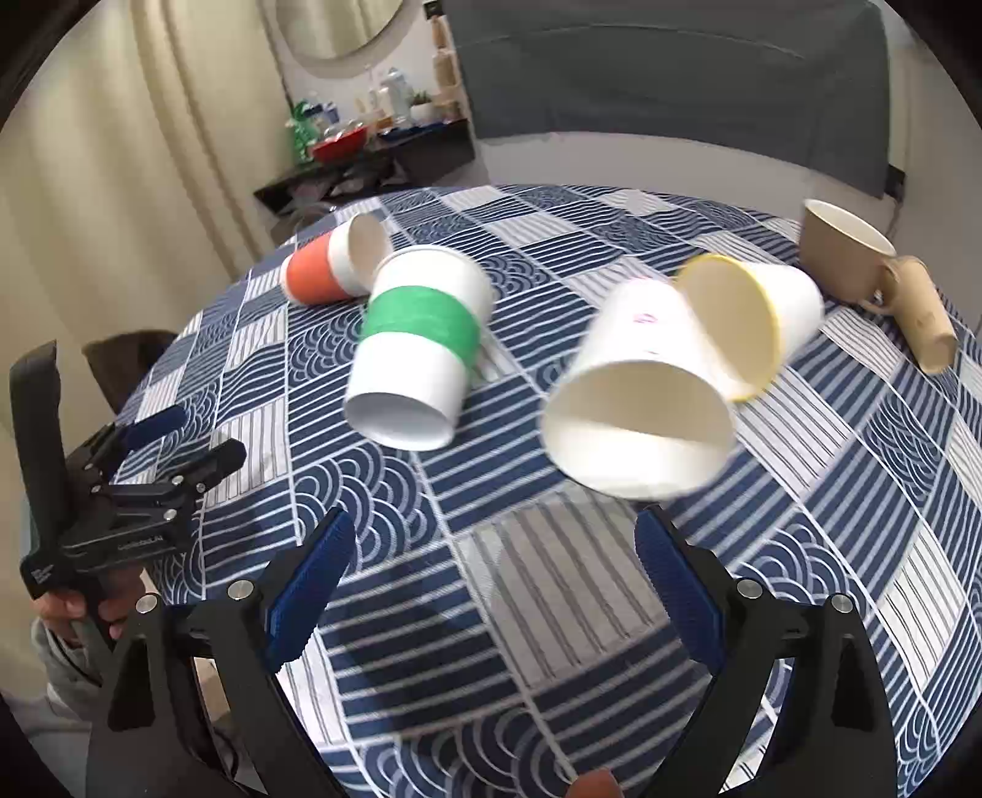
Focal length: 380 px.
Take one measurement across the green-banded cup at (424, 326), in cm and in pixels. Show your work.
True size ~ 11.3 cm
Edges: (397, 449), (442, 246)
Size in pixels = sqrt((442 - 397)**2 + (449 - 246)**2) = 208 px
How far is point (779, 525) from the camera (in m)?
0.127
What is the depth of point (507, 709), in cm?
10.5
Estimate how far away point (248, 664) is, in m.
0.046
